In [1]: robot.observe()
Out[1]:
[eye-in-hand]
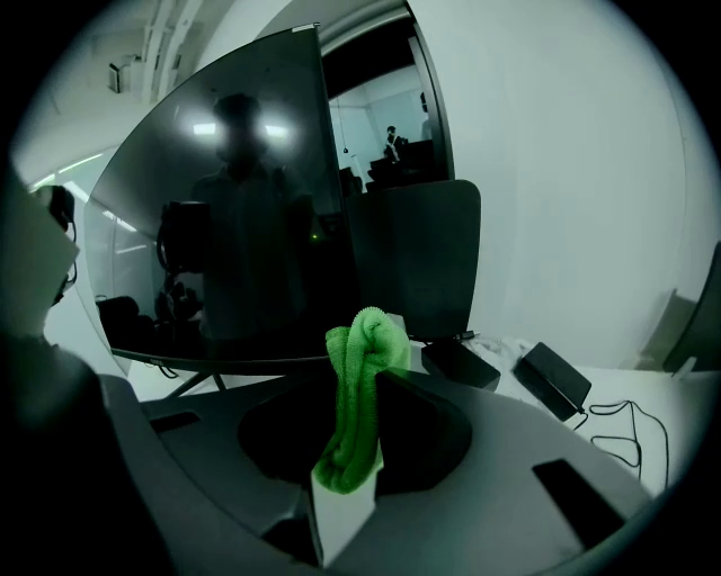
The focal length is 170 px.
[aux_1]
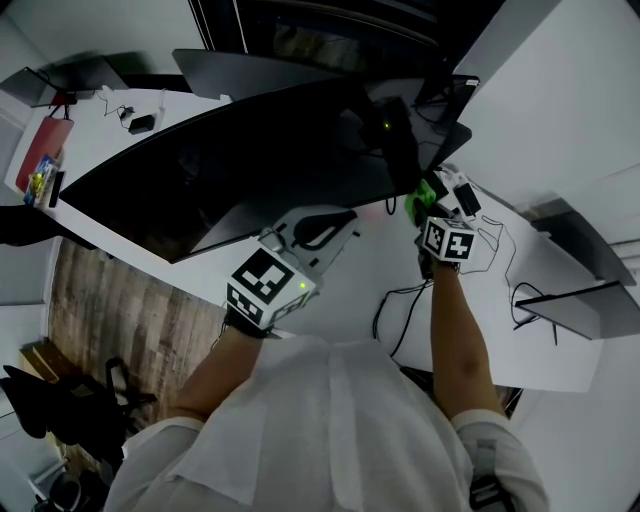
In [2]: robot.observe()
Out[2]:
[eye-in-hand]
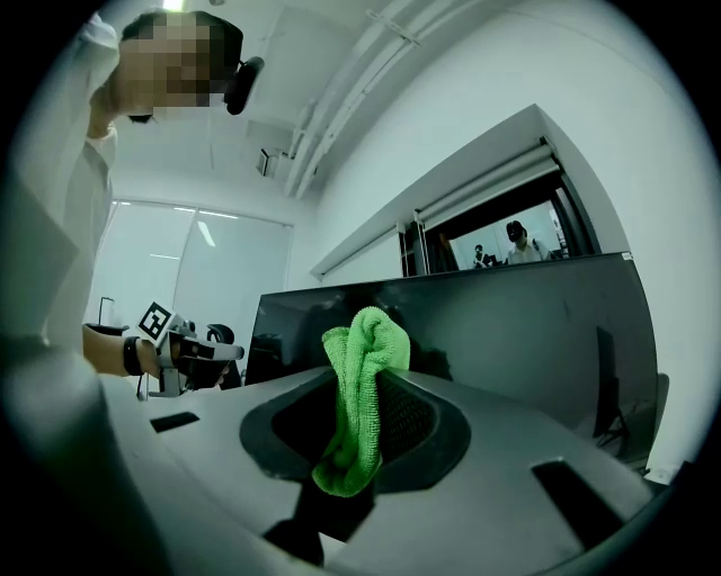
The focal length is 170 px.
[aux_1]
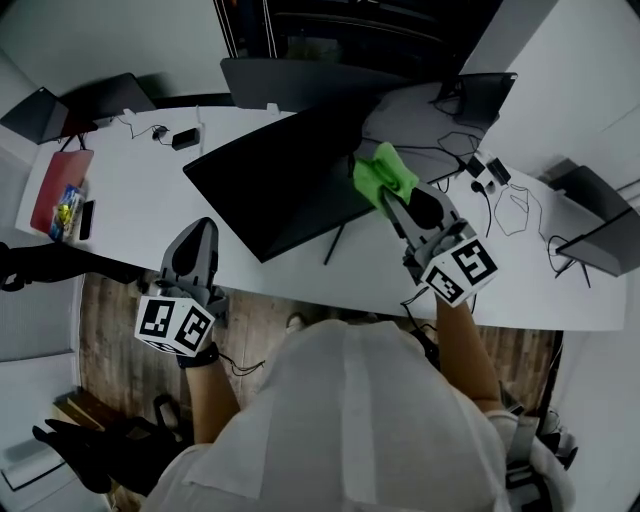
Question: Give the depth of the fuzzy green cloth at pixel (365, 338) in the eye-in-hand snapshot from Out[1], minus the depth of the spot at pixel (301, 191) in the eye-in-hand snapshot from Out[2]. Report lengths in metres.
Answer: -1.858

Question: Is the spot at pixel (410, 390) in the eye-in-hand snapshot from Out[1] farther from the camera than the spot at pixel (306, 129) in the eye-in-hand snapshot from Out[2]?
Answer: Nope.

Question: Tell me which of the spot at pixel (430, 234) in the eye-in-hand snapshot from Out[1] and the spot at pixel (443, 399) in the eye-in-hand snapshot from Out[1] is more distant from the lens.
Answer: spot at pixel (430, 234) in the eye-in-hand snapshot from Out[1]

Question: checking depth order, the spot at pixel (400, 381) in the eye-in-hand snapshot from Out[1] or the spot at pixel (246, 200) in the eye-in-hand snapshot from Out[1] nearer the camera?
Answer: spot at pixel (400, 381) in the eye-in-hand snapshot from Out[1]

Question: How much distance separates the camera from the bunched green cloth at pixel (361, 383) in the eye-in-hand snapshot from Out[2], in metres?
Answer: 0.087

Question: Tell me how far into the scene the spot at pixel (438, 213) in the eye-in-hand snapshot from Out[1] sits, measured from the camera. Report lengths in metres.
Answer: 0.177

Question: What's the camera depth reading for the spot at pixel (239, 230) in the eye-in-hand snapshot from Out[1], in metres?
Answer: 0.119

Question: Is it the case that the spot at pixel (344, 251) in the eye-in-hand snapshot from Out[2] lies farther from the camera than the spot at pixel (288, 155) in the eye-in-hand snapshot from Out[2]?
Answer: Nope.

